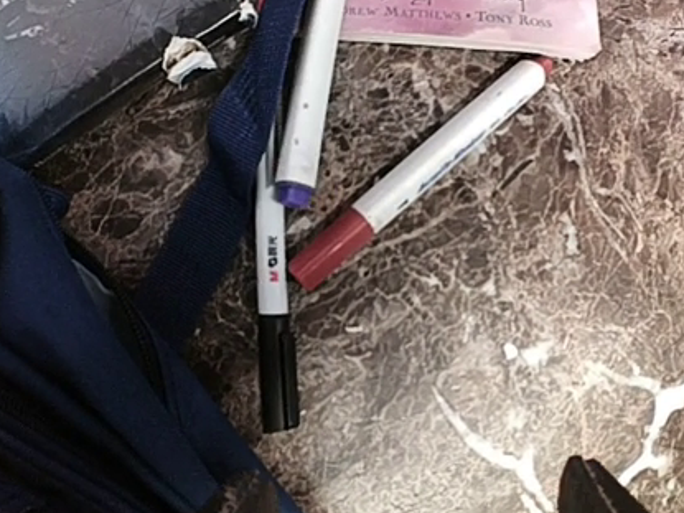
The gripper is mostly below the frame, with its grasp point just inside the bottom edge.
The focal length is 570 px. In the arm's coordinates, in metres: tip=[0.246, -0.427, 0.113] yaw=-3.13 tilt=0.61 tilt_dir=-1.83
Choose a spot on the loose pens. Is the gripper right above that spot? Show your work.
Loose pens: pixel (421, 172)
Where the gripper would land: (366, 396)
Gap right in the image ≈ 0.019 m
Gap up in the image ≈ 0.078 m
Image right, in the arm's axes = (cos(yaw), sin(yaw)) = (cos(-3.13), sin(-3.13)) = (-1.000, -0.012)
Image up, in the arm's axes = (-sin(yaw), cos(yaw)) = (0.012, -1.000)
Move = gap right * image right + gap up * image up = 0.019 * (-1.000, -0.012) + 0.078 * (0.012, -1.000) = (-0.018, -0.078) m
Target = tip + move = (0.246, -0.427) + (-0.018, -0.078) = (0.228, -0.505) m
Distance to move = sqrt((-0.018)^2 + (-0.078)^2) = 0.080 m
Lined up (within 0.02 m)? 0.080 >= 0.02, so no
